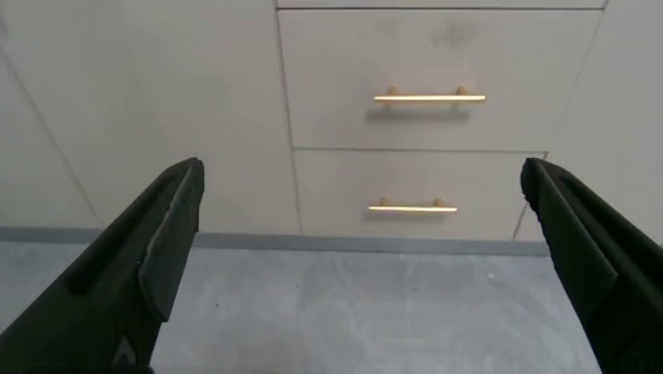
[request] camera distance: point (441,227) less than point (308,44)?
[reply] No
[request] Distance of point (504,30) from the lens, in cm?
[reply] Point (504,30) sits about 49.3 cm away.
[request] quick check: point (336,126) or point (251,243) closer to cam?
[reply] Closer: point (336,126)
